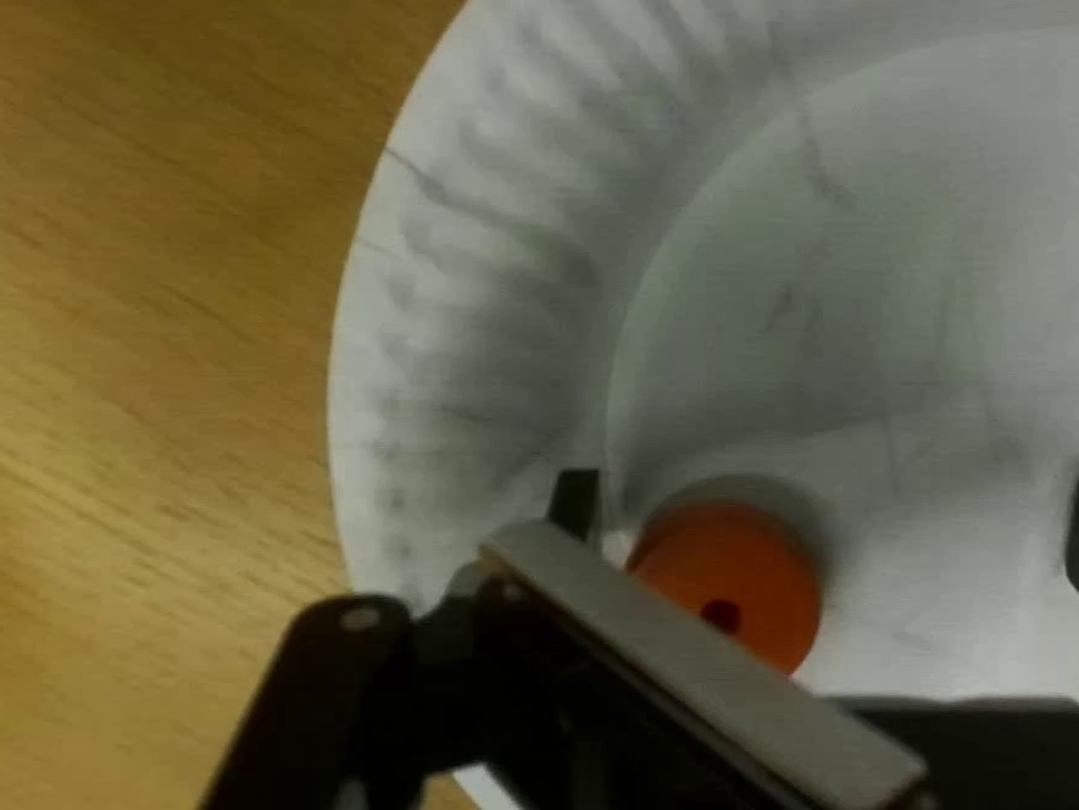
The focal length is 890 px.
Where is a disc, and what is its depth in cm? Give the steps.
Location: (735, 571)
Endpoints: (661, 517), (820, 623)
Apparent size = sqrt((820 - 661)**2 + (623 - 517)**2) = 191 px
True size ~ 3.4 cm
Distance from the camera = focal length * true size / apparent size = 890 * 3.4 / 191 = 15.8 cm
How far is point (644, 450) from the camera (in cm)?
16.6
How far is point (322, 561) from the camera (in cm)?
17.9
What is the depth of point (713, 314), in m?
0.159
